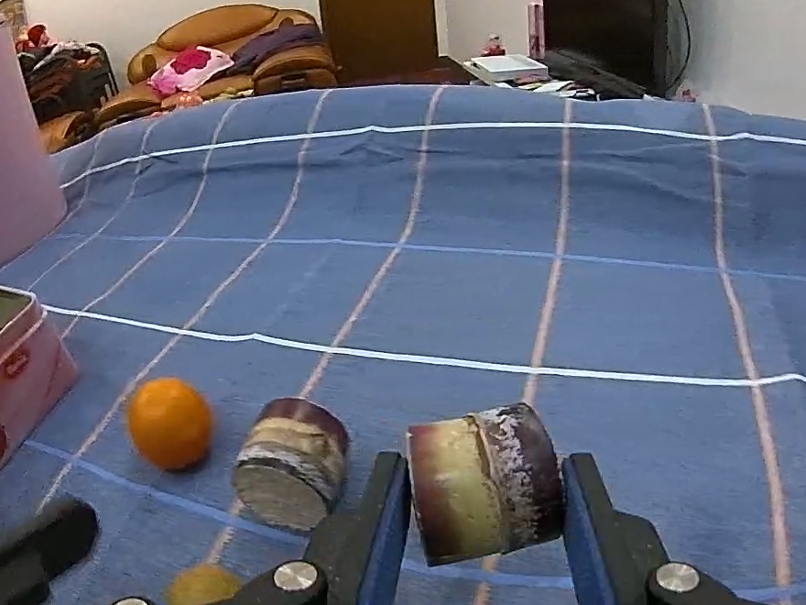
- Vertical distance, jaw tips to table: 4.4 centimeters
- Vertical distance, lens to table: 15.1 centimeters
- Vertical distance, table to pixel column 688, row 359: 0.0 centimeters
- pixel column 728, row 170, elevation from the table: 3.5 centimeters
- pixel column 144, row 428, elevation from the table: 2.0 centimeters
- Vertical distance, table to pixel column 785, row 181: 3.4 centimeters
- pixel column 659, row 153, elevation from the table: 3.9 centimeters
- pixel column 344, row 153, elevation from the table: 3.3 centimeters
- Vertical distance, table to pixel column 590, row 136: 4.4 centimeters
